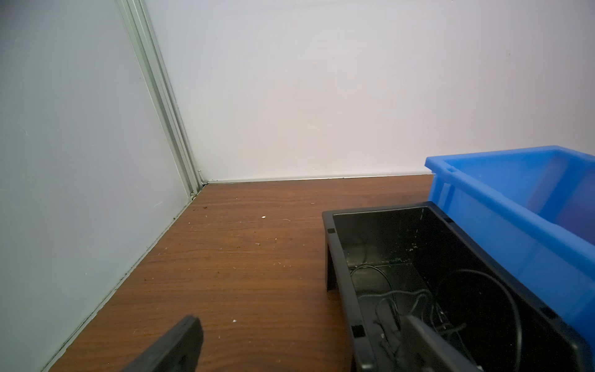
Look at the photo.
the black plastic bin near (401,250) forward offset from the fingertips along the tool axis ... 136 millimetres.
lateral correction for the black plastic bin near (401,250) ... Right.
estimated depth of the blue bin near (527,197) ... 262 millimetres.
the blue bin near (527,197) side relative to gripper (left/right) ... Right.
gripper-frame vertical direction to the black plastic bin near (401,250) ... Down.
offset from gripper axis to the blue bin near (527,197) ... Right by 290 millimetres; down by 24 millimetres.
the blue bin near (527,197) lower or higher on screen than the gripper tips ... Higher.
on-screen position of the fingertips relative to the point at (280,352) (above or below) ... Above.
